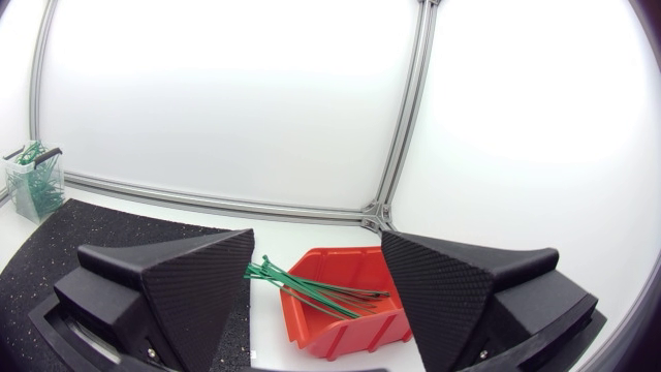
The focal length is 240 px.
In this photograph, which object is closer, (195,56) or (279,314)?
(279,314)

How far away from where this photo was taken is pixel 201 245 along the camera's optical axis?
0.065m

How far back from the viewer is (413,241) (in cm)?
7.9

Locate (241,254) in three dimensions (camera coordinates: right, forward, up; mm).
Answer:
(-35, 94, -35)

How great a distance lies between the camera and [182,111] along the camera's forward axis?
51.8 centimetres

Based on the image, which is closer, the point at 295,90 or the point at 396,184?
the point at 295,90

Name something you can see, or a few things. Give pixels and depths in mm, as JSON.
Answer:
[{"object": "red plastic box", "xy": [356, 334], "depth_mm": 251}]

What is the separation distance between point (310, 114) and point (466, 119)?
38.0 centimetres

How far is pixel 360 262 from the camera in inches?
15.05

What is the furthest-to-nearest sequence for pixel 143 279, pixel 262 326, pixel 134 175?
pixel 134 175
pixel 262 326
pixel 143 279

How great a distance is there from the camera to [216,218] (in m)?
0.572

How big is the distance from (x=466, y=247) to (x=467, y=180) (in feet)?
1.426

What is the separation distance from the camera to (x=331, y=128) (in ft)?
2.032

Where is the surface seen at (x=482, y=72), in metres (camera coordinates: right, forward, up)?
(0.337, 0.370, 0.211)

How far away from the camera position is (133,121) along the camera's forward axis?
0.489 m

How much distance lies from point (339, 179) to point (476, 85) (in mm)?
447

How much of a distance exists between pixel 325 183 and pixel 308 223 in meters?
0.126

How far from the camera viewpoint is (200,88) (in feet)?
1.669
